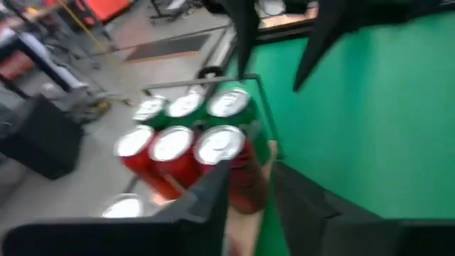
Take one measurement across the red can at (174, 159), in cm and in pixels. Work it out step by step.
Physical size ≈ 4.9 cm
Edges: (158, 171), (192, 148)
Apparent size = √((192 - 158)² + (171 - 148)²) = 41 px
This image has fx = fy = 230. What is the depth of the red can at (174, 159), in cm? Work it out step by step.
Distance from the camera = focal length × physical size / apparent size = 230 × 4.9 / 41 = 27.5 cm
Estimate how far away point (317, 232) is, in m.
0.063
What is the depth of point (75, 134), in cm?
231.2
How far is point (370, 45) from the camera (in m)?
0.524
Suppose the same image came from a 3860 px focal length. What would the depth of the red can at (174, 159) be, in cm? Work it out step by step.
Distance from the camera = focal length × physical size / apparent size = 3860 × 4.9 / 41 = 461.3 cm
